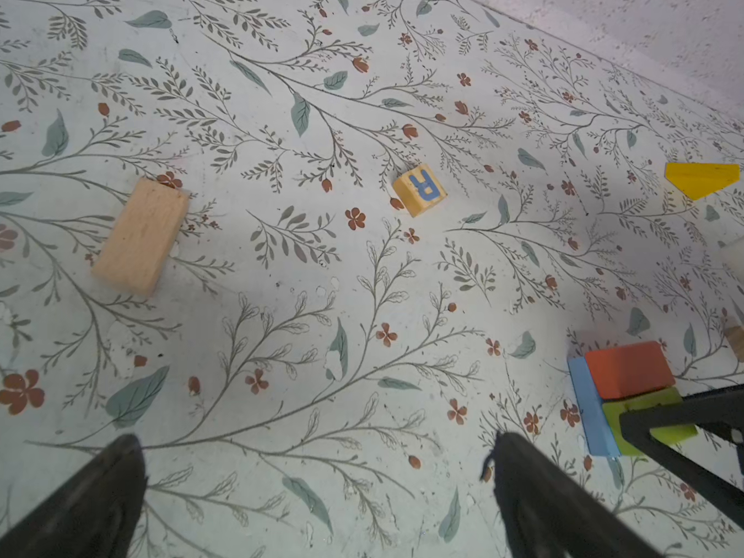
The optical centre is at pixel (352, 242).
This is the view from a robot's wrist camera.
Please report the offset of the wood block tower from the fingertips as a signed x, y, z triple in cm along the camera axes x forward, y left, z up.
(15.8, -20.9, -3.3)
